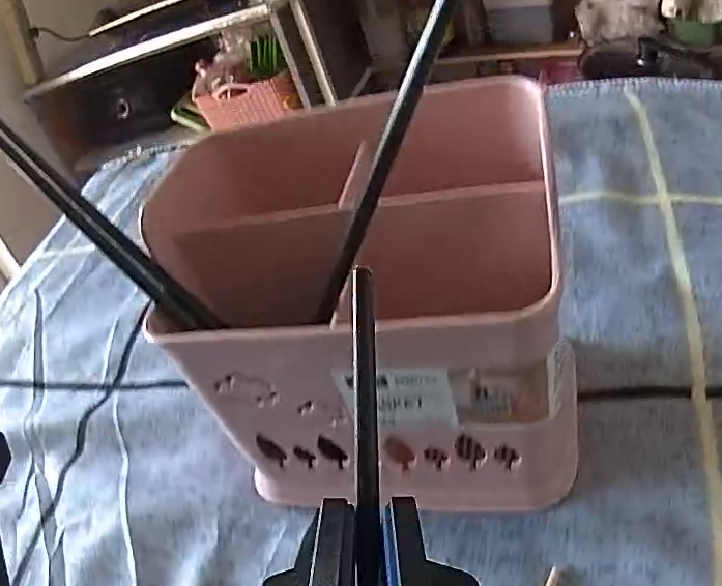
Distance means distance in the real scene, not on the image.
1. I want to know how far pixel (x=721, y=392) is from pixel (x=690, y=313).
5.1 centimetres
2. I want to know how far pixel (x=138, y=55) is from pixel (x=16, y=56).
39.2 centimetres
3. I want to know how far pixel (x=36, y=98) is from pixel (x=236, y=21).
62.9 centimetres
4. Camera-to-pixel (x=721, y=392) range?
25.4 centimetres
5. From where this photo was taken, how far away is pixel (x=690, y=313)?
29.2 centimetres
6. How far does the camera sit from pixel (x=16, y=56)?
134.1 centimetres
7. What margin of depth does pixel (x=138, y=55) have over pixel (x=710, y=108)?
82.6 centimetres
